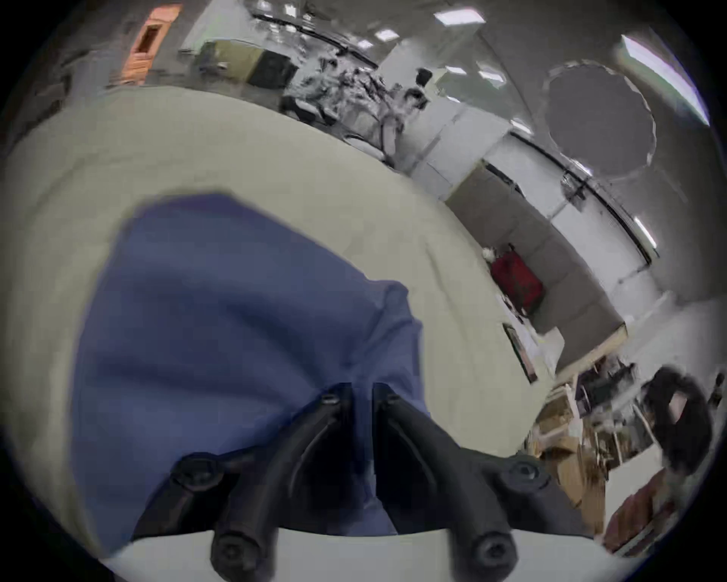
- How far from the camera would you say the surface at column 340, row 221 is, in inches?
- Its depth is about 10.7 inches.
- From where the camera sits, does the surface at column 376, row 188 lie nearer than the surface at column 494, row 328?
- No.
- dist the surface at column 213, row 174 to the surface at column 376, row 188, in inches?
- Roughly 15.2 inches.
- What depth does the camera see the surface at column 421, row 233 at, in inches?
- 18.2 inches from the camera.
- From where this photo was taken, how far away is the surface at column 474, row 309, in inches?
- Its depth is about 14.9 inches.
